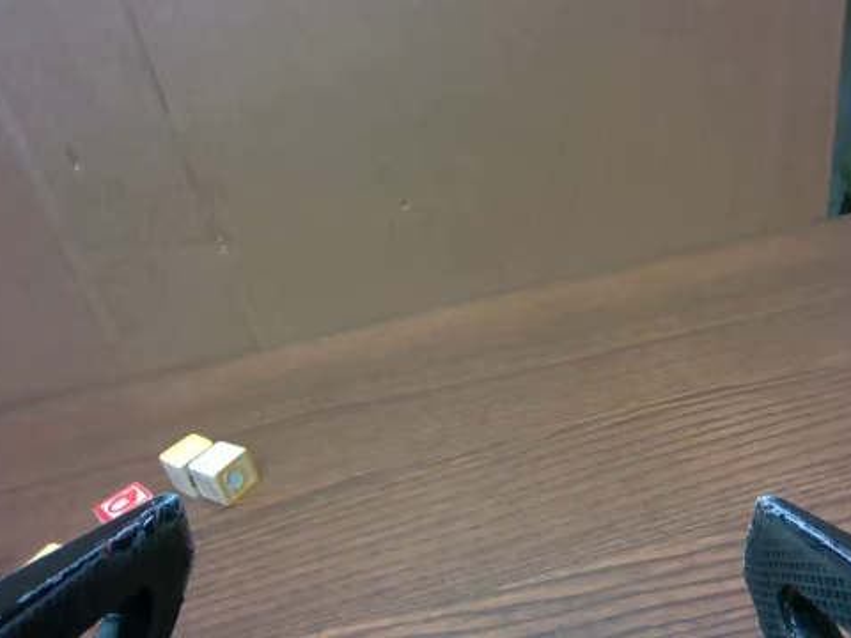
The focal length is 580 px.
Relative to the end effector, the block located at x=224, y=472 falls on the left.
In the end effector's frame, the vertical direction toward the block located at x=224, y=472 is down.
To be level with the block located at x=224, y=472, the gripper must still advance 0.243 m.
